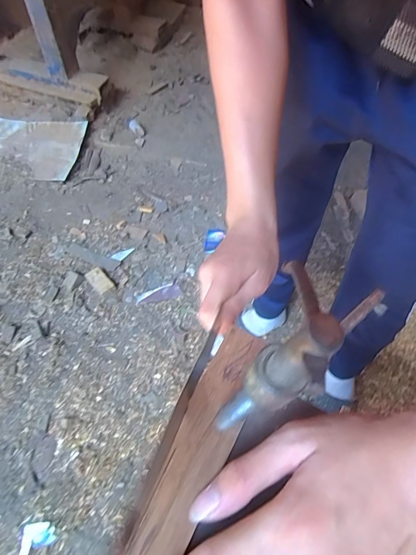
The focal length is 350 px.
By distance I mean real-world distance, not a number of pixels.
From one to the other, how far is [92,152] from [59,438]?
1232 millimetres

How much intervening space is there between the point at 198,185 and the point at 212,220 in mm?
205

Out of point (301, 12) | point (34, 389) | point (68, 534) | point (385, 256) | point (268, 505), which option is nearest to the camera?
point (268, 505)

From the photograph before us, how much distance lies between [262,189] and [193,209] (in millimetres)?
1023

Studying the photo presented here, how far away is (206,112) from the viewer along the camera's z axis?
171.1 centimetres

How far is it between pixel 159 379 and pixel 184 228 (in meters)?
0.579

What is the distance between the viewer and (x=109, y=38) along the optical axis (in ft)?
7.000

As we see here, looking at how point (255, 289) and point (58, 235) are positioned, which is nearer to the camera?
point (255, 289)

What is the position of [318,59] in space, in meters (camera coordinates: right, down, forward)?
(0.135, -0.267, 0.426)

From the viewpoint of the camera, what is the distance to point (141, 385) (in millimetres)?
1009

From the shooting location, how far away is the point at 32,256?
4.284 ft

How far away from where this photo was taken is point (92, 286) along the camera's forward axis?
120.0 cm

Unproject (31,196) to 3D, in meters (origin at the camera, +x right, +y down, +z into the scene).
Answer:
(-0.760, -0.351, 1.500)

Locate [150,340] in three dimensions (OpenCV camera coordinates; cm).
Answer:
(-17.8, 19.7, 108.2)

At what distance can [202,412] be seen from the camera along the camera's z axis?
0.218m

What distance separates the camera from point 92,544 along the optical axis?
829 millimetres

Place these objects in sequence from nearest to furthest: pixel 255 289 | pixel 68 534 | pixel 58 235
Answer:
pixel 255 289 → pixel 68 534 → pixel 58 235

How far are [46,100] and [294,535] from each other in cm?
211.5

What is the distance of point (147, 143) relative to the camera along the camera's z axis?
162.4 centimetres

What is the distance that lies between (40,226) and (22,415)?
73.5cm

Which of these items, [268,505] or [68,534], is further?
[68,534]

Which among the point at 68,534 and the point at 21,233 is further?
the point at 21,233

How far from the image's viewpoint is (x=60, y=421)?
38.21 inches
